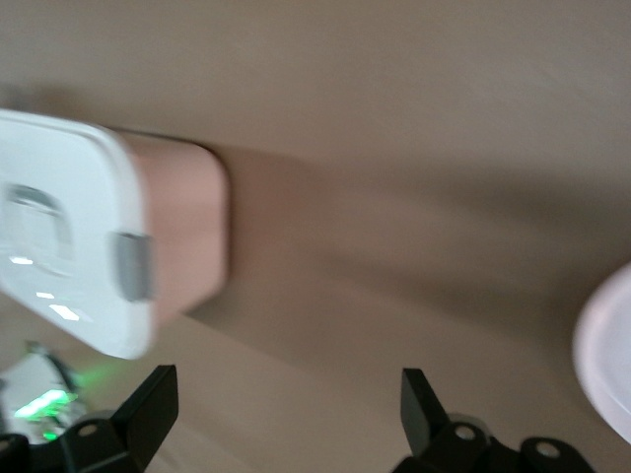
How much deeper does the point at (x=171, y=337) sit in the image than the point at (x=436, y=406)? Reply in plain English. By about 479 mm.
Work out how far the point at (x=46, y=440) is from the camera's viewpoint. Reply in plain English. About 867 mm.
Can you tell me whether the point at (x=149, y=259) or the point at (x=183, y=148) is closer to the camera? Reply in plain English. That's the point at (x=149, y=259).
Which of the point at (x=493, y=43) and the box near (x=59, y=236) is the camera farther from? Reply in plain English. The more distant is the box near (x=59, y=236).
